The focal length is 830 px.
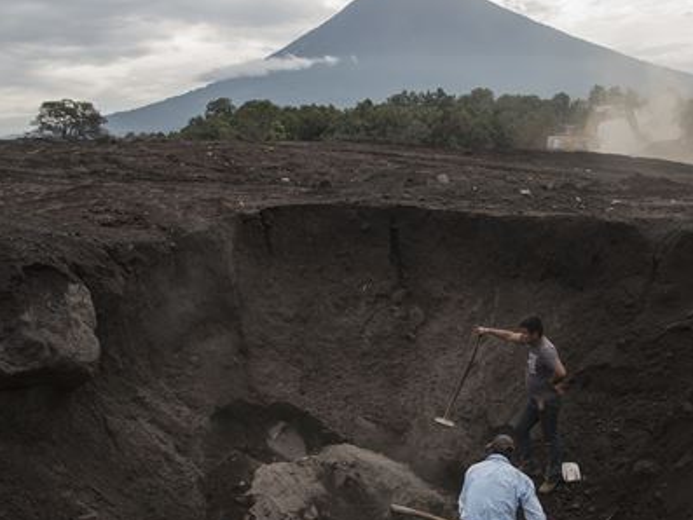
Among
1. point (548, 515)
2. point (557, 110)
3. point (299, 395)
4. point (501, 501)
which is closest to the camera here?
point (501, 501)

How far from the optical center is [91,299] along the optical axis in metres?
8.29

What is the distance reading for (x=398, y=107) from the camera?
29.4m

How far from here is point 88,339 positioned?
7.77 metres

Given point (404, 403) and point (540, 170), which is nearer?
point (404, 403)

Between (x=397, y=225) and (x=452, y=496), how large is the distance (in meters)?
3.82

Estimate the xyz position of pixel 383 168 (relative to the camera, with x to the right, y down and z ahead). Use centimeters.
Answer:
(63, -154, 1413)

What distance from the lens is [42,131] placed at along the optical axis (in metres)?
29.5

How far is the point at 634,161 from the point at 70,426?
16.9 metres

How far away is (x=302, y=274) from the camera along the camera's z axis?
35.6 feet

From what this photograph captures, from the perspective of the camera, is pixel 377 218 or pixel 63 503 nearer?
pixel 63 503

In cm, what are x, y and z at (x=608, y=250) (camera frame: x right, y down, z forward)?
(322, -12, 1004)

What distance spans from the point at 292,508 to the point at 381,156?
30.9ft

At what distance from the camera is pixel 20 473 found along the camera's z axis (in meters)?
6.81

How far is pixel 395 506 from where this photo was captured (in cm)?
776

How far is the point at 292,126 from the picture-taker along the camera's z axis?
91.7ft

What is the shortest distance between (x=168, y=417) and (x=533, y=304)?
4.66 m

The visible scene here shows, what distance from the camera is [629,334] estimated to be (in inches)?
361

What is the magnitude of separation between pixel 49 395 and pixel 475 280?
219 inches

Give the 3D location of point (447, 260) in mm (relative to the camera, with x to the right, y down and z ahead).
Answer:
(1353, 12, 11041)

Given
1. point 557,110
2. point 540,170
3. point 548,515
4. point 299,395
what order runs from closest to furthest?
point 548,515
point 299,395
point 540,170
point 557,110

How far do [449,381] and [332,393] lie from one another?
146 cm

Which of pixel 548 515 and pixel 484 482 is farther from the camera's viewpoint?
pixel 548 515
